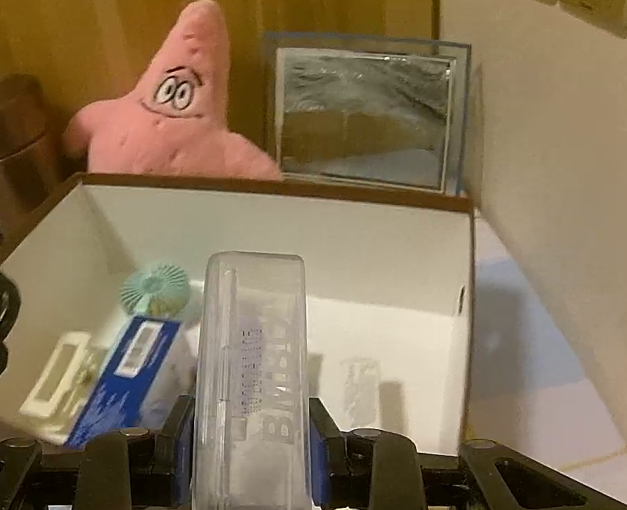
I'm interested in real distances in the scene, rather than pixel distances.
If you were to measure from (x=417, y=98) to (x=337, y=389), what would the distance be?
298 millimetres

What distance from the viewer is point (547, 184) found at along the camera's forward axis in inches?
16.38

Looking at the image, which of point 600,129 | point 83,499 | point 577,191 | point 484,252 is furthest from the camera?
point 484,252

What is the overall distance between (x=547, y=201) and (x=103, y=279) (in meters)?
0.416

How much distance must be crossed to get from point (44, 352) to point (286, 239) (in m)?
0.224

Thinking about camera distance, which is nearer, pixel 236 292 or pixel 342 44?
pixel 236 292

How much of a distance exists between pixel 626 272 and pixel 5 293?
0.374 meters

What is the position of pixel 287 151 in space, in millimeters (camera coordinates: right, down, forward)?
(-28, -113, 563)

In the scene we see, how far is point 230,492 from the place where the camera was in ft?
0.346

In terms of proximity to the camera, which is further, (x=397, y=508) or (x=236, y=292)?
(x=236, y=292)

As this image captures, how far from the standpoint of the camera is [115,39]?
491 millimetres

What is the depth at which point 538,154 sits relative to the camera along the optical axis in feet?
1.382

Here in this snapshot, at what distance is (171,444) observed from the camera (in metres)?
0.098

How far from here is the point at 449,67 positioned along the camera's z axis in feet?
1.587

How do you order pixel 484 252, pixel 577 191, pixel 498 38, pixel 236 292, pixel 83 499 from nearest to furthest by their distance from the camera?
pixel 83 499, pixel 236 292, pixel 577 191, pixel 498 38, pixel 484 252

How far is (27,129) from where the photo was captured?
1.460ft

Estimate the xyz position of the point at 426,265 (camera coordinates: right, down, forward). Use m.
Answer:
(0.088, 0.007, 0.399)

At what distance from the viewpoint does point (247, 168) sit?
487mm

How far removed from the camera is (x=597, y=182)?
1.134 feet

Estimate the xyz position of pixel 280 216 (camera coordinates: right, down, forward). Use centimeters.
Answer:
(-2.5, -3.0, 40.5)

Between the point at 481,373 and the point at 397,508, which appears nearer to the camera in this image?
the point at 397,508

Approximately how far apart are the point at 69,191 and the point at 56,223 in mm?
33

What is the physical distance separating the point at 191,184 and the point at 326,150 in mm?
191
